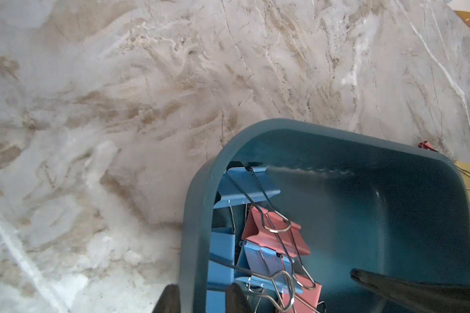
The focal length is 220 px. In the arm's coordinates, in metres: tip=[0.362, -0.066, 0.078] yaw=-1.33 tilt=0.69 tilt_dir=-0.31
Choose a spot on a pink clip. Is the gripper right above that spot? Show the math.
Pink clip: pixel (255, 233)
Where the gripper would land: (166, 253)
Offset right in the picture ≈ 0.062 m
Offset up in the picture ≈ 0.012 m
Picture right, in the arm's axes = (cos(yaw), sin(yaw)) = (cos(-1.33), sin(-1.33)) = (0.238, -0.971)
Picture up, in the arm's axes = (-sin(yaw), cos(yaw)) = (0.971, 0.238)
Move = offset right · picture right + offset up · picture up = 0.062 · (0.238, -0.971) + 0.012 · (0.971, 0.238) = (0.026, -0.057) m
Goal = tip + move = (0.362, -0.066) + (0.026, -0.057) = (0.388, -0.123) m
Length of the move = √(0.026² + (-0.057)²) = 0.063 m
Lined up (within 0.02 m)? 0.063 ≥ 0.02, so no
